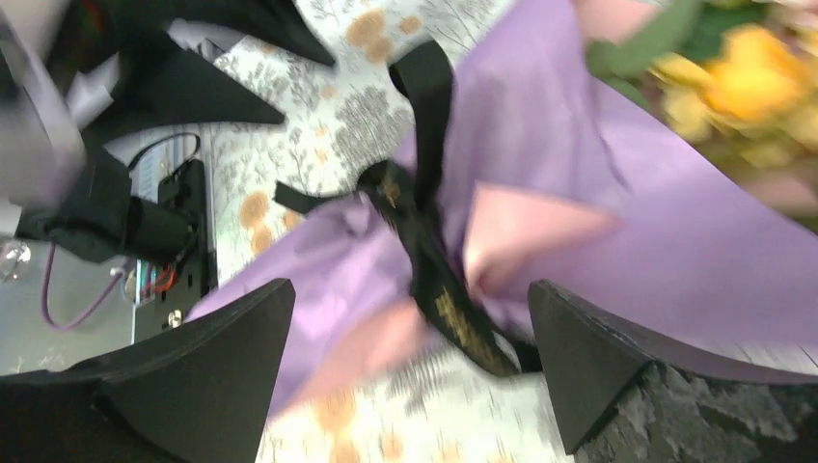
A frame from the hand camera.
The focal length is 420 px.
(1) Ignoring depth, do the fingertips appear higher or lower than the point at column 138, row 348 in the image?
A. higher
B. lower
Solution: A. higher
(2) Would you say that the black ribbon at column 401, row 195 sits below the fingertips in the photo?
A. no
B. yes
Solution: A. no
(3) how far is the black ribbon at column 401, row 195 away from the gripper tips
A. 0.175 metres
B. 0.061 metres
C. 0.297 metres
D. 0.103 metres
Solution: D. 0.103 metres
